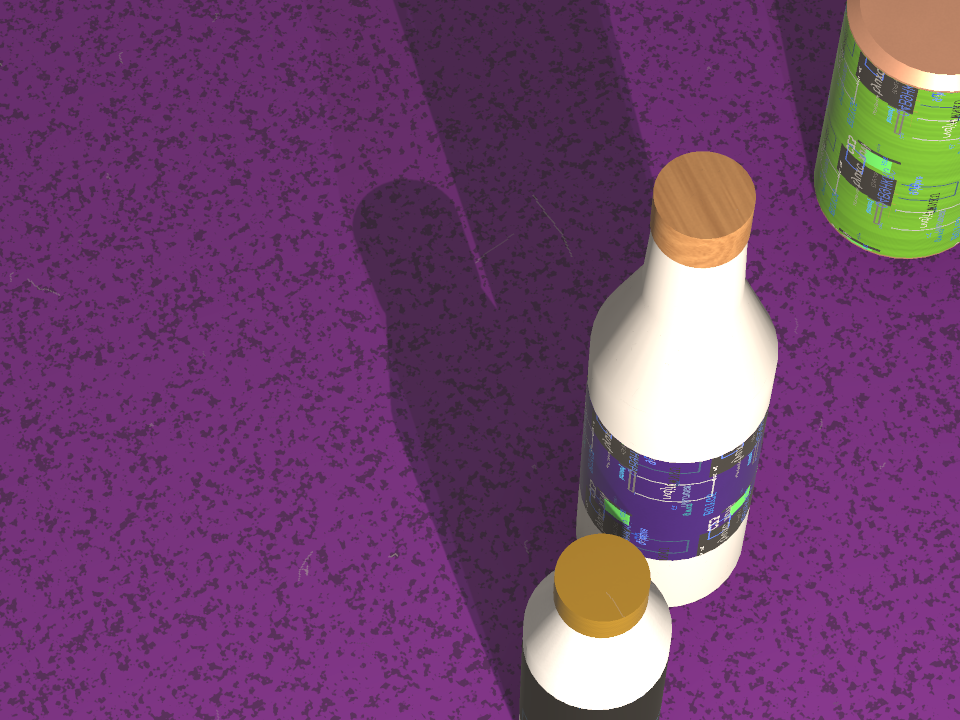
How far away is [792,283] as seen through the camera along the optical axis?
115.5 centimetres

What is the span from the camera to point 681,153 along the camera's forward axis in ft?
3.876

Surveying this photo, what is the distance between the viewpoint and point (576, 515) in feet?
3.638

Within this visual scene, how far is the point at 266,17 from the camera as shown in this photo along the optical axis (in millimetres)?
1210

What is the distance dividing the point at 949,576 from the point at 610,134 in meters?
0.219

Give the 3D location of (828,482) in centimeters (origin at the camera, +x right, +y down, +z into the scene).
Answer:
(12.6, 4.4, 111.6)

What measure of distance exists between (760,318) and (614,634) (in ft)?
0.356

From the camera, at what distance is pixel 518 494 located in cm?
111.3

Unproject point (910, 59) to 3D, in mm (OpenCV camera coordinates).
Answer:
(147, -103, 1056)

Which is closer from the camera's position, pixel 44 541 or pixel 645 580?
pixel 645 580

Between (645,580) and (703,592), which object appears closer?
(645,580)

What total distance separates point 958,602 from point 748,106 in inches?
8.59

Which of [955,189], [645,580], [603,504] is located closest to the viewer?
[645,580]

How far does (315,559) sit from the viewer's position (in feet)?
3.609

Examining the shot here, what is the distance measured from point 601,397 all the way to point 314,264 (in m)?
0.205

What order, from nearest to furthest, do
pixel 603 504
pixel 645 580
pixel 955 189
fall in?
pixel 645 580 < pixel 603 504 < pixel 955 189

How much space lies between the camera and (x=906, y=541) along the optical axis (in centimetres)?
110.5

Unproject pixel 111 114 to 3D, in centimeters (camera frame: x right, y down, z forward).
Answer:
(-14.2, -9.4, 118.8)

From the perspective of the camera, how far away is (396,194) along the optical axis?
3.845ft

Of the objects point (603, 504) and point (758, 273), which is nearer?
point (603, 504)

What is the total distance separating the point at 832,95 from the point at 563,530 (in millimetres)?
184

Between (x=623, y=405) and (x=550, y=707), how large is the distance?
10.6 centimetres

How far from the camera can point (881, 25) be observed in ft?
3.486
